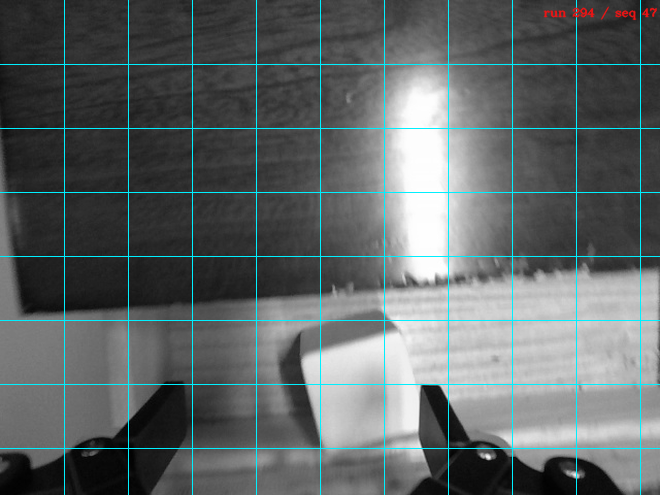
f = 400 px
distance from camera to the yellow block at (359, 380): 18.1cm
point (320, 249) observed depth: 14.0cm
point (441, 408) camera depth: 12.6cm
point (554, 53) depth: 14.4cm
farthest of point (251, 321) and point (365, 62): point (251, 321)
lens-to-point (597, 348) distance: 24.3cm
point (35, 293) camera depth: 13.5cm
